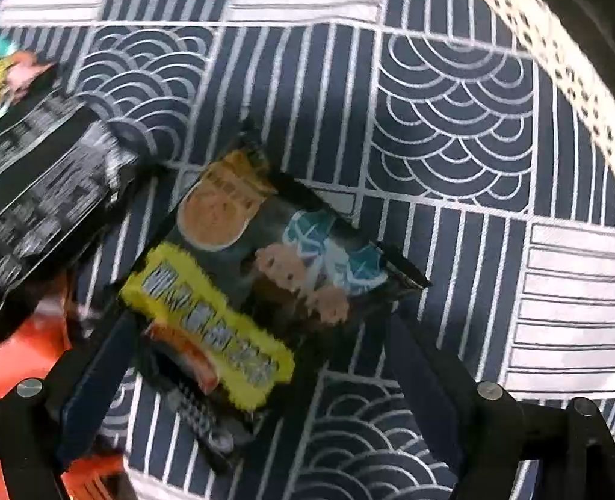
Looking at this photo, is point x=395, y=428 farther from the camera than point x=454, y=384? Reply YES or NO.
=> YES
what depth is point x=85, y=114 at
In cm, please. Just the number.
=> 13.3
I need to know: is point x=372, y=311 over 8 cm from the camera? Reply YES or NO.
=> YES
